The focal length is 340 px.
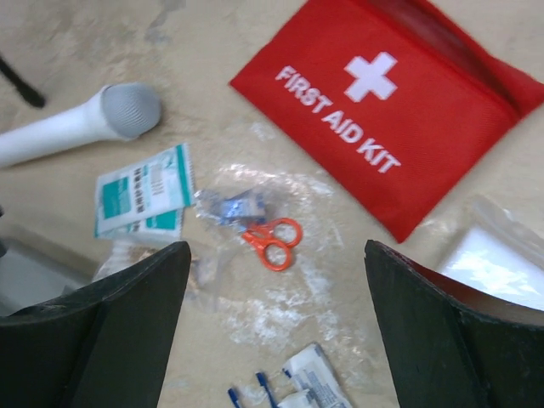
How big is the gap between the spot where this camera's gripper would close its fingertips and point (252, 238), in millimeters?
122

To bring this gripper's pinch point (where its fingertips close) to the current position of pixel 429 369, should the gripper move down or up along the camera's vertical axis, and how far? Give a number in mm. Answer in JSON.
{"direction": "down", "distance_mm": 24}

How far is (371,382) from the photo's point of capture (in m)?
0.233

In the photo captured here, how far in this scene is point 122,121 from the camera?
0.280 meters

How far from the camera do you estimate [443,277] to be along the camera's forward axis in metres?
0.099

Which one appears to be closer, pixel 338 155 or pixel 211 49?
pixel 338 155

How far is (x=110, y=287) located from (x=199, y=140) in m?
0.226

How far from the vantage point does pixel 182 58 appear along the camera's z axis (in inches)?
12.47

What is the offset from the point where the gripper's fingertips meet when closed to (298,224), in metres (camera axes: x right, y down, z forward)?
(0.017, -0.006, 0.112)

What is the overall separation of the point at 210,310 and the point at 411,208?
0.177m

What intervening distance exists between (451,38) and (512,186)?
10.5 centimetres

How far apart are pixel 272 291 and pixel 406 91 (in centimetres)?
17.3

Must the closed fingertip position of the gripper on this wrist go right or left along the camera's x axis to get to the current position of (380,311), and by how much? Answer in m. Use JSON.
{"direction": "right", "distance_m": 0.040}

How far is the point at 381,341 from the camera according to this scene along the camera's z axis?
0.234m

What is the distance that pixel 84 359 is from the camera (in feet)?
0.231

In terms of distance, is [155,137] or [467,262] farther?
[155,137]

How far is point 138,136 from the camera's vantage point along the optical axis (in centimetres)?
30.4

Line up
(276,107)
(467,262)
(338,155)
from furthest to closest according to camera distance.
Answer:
(276,107), (338,155), (467,262)

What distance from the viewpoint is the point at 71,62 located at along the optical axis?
0.363m

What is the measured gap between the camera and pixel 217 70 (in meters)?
0.303

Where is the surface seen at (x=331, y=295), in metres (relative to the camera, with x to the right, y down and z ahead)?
(0.039, 0.064, 0.248)

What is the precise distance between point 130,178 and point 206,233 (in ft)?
0.317

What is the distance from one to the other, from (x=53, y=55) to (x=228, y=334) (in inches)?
14.31

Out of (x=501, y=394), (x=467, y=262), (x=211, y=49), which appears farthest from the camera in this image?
(x=211, y=49)

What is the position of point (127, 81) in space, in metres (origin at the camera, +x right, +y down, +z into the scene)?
(-0.153, -0.129, 0.334)

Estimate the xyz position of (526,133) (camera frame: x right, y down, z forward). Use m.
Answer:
(0.166, -0.051, 0.221)

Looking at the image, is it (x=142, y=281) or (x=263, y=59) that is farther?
(x=263, y=59)
